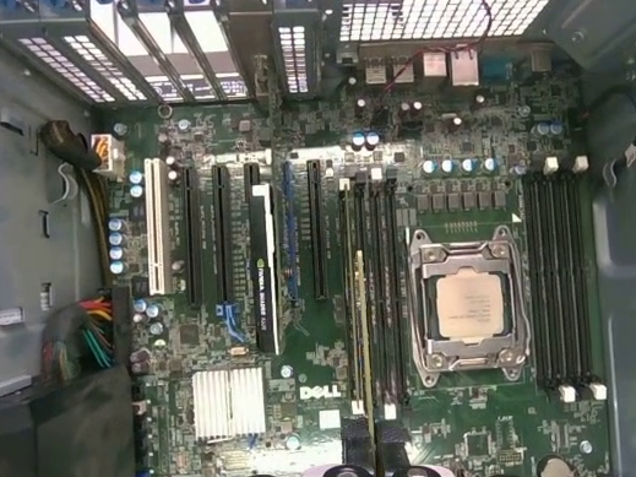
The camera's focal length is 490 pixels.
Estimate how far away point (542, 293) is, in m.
0.322
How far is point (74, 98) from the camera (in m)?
0.290
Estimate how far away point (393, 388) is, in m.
0.315
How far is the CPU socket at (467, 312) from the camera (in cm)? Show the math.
Real size ≈ 8.3 cm
Edges: (463, 242), (472, 370)
Size in pixels = √((472 − 463)² + (370 − 242)²) = 128 px
Depth = focal length × real size / size in pixels = 490 × 8.3 / 128 = 31.8 cm
